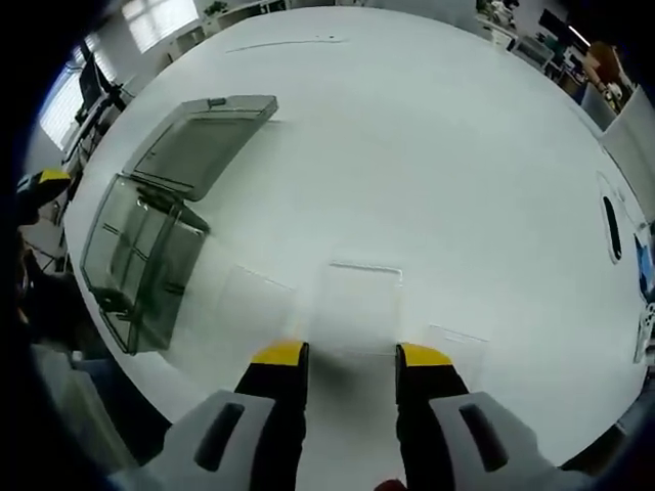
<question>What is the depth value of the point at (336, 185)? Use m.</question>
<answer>Roughly 0.154 meters</answer>
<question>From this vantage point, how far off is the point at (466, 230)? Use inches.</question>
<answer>Roughly 5.6 inches</answer>
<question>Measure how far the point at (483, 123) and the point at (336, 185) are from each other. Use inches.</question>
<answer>Roughly 7.8 inches</answer>
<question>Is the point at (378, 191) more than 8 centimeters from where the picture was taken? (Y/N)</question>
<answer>Y</answer>
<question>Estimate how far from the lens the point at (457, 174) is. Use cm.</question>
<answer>Roughly 15.7 centimeters</answer>
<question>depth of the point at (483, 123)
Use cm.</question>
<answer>Roughly 18.2 centimeters</answer>
